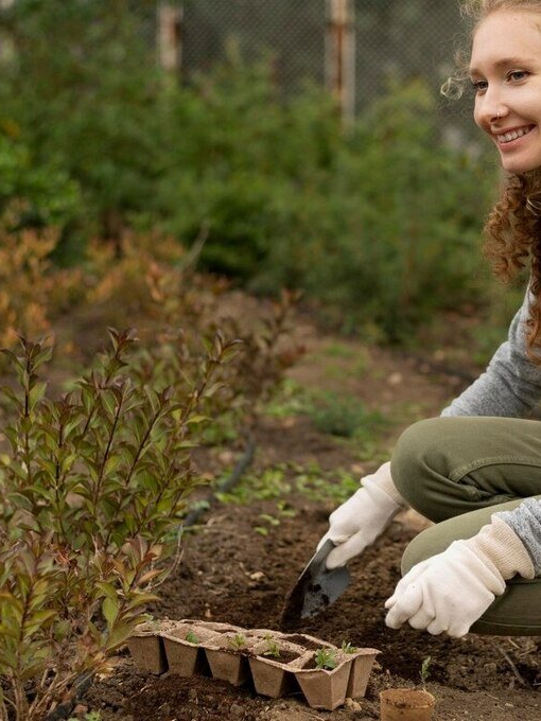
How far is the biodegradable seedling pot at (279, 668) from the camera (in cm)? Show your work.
Edges: (276, 640), (276, 699)
True span ≈ 10.4 cm
Apparent span = 699 − 640 = 59 px
Focal length ≈ 1340 px
Distance = focal length × true span ÷ apparent span = 1340 × 10.4 ÷ 59 = 236.2 cm
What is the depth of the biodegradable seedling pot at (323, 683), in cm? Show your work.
Edges: (294, 674), (350, 674)
True span ≈ 9.8 cm
Apparent span = 350 − 294 = 56 px
Distance = focal length × true span ÷ apparent span = 1340 × 9.8 ÷ 56 = 234.5 cm
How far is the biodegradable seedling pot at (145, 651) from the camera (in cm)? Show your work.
Edges: (147, 621), (147, 674)
True span ≈ 9.8 cm
Apparent span = 674 − 621 = 53 px
Distance = focal length × true span ÷ apparent span = 1340 × 9.8 ÷ 53 = 247.8 cm
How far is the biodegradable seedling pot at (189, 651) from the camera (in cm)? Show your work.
Edges: (160, 634), (218, 635)
True span ≈ 10.6 cm
Apparent span = √((218 − 160)² + (635 − 634)²) = 58 px
Distance = focal length × true span ÷ apparent span = 1340 × 10.6 ÷ 58 = 244.9 cm
